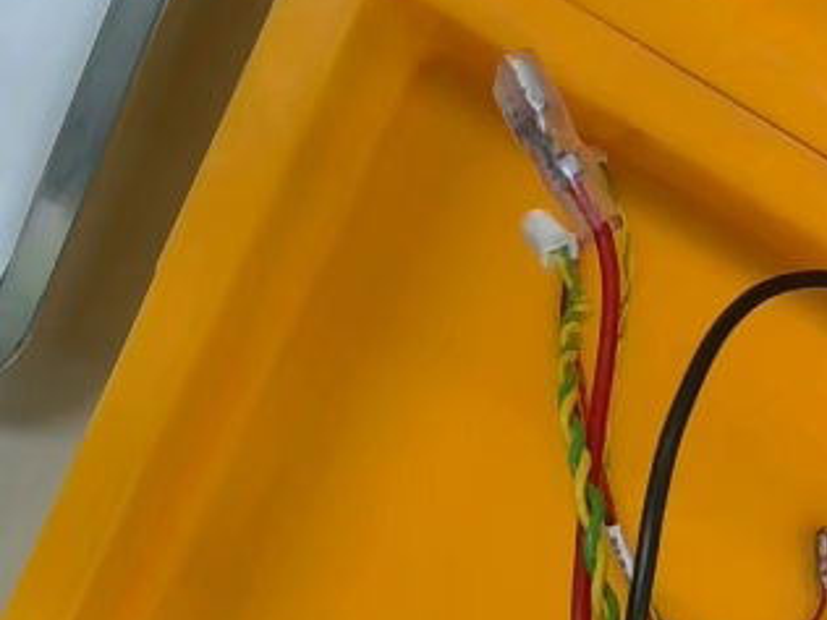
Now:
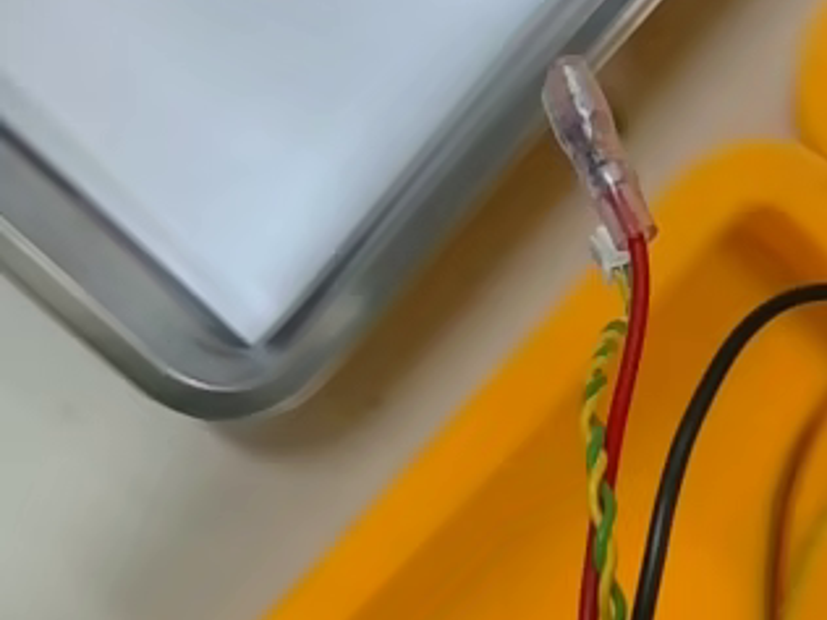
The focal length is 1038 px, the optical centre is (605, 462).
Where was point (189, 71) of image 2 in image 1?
out of view
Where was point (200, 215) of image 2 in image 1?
out of view
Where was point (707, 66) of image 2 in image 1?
out of view
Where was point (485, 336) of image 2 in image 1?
hidden
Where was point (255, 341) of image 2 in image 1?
out of view
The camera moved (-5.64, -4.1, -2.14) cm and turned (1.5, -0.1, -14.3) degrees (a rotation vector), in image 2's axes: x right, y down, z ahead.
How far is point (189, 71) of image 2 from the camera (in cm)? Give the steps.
Same point in image 1: out of view, so can't triangulate
Depth by eye: about 29.7 cm
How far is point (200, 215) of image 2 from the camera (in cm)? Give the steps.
Same point in image 1: out of view, so can't triangulate
Depth by eye: about 30.6 cm
